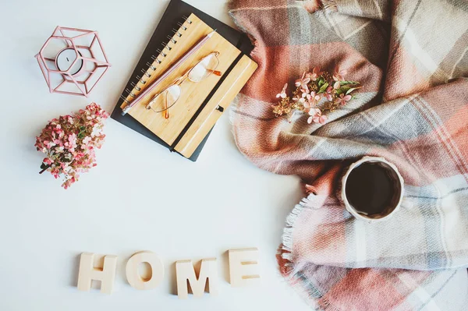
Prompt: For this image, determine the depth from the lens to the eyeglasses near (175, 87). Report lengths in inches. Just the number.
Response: 36.3

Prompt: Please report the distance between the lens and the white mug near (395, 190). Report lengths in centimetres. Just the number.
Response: 90.6

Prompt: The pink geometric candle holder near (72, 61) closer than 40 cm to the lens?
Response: No.

